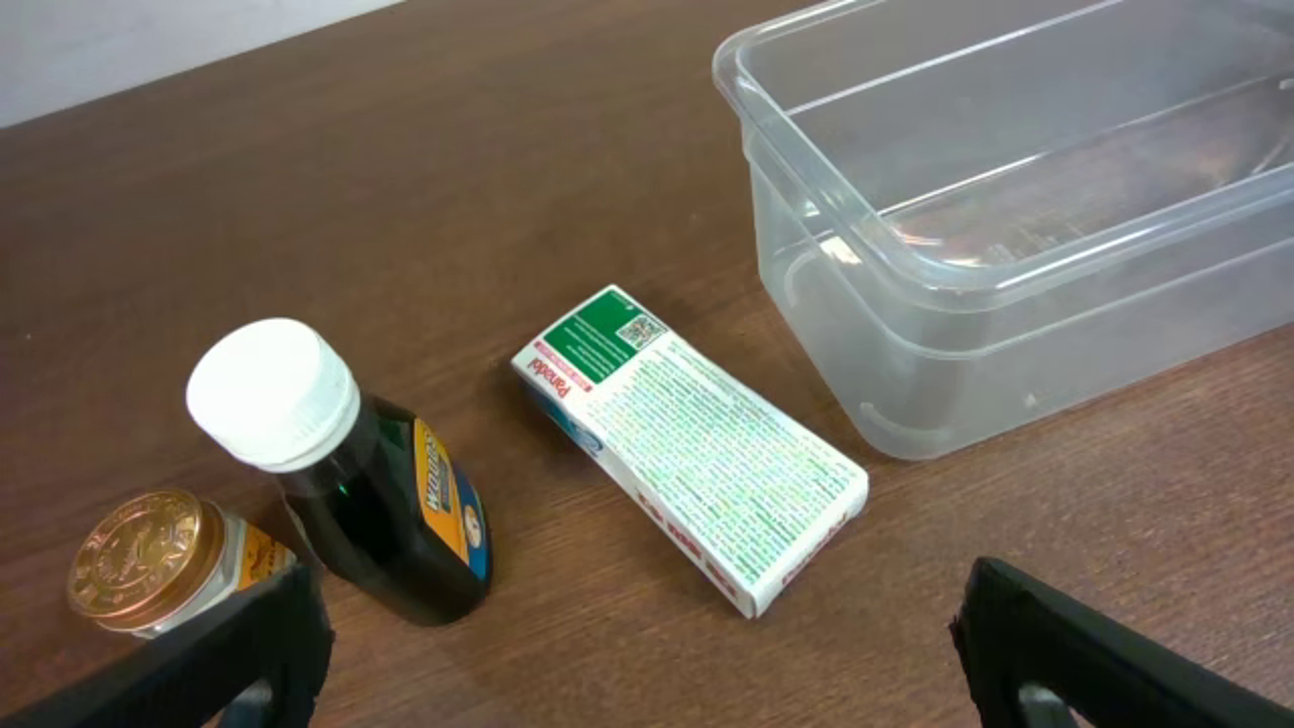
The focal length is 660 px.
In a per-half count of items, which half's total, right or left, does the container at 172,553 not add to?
Right.
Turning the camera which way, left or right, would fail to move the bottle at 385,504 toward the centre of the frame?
Right.
